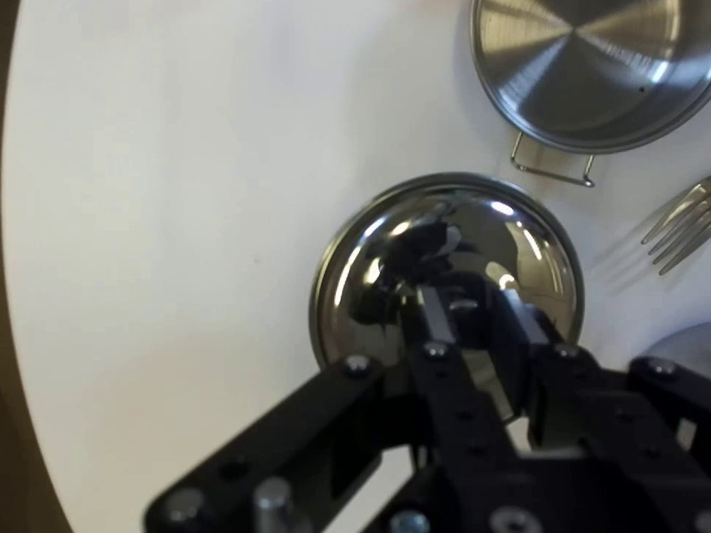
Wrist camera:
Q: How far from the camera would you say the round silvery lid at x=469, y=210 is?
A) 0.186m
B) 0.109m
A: A)
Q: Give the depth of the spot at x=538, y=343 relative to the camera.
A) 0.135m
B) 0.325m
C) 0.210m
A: A)
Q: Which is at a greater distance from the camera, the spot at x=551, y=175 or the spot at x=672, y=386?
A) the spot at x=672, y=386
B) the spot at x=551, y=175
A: B)
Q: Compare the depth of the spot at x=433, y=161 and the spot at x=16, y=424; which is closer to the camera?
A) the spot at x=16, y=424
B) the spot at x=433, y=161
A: B)
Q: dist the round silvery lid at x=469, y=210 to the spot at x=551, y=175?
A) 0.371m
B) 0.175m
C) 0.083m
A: C)
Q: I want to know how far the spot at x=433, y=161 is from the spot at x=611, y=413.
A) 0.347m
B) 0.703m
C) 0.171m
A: C)
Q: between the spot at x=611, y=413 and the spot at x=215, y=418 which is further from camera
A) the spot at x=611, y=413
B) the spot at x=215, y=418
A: B)
